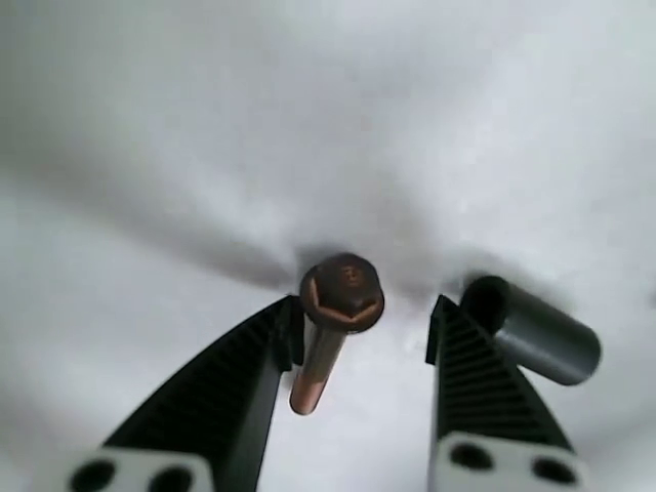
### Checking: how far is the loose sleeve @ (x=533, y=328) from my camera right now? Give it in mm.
131 millimetres.

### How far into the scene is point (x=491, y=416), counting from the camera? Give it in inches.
3.5 inches.

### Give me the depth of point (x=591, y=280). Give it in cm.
13.3 centimetres.

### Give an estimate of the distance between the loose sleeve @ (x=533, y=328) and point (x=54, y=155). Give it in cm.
13.2 centimetres.

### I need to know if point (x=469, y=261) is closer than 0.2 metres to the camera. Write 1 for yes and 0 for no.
1

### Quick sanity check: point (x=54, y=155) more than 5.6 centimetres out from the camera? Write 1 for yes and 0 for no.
1

